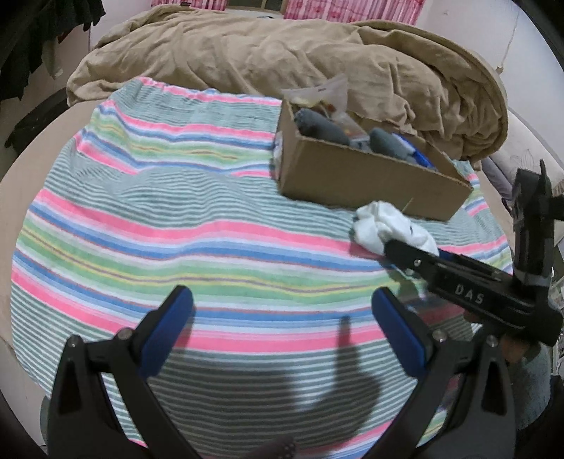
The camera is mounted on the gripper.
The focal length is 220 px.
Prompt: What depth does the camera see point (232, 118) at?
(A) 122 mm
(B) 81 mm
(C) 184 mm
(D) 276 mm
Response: D

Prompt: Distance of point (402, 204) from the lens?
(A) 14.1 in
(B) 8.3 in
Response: B

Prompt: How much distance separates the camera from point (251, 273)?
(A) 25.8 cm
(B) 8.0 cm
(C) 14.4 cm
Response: C

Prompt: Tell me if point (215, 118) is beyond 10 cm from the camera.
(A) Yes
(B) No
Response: A

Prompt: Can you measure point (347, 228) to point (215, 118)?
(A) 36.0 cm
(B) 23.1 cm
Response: B

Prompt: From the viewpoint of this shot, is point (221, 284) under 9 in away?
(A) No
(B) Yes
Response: B

